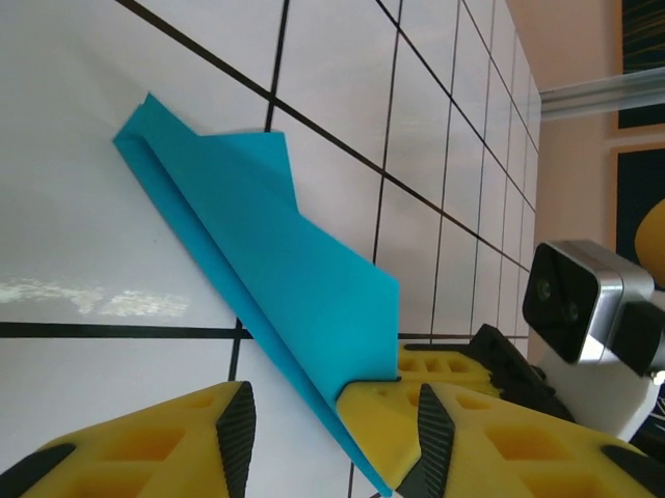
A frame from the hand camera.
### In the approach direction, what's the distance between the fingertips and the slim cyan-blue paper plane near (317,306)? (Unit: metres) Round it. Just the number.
0.06

